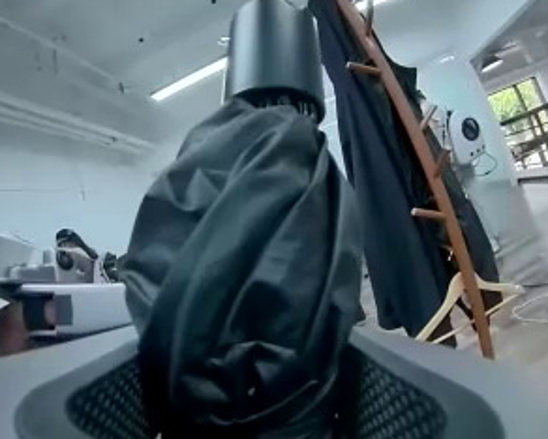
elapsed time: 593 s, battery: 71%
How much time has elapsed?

The elapsed time is 593 s.

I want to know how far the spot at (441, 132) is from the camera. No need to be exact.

207 cm

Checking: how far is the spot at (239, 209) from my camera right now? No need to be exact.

9 cm

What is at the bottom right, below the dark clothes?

A light wooden clothes hanger.

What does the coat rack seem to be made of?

It seems to be made of brown wood.

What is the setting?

It looks like an indoor room with white walls, such as a lab or workshop.

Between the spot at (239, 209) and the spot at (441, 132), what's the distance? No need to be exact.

252 cm

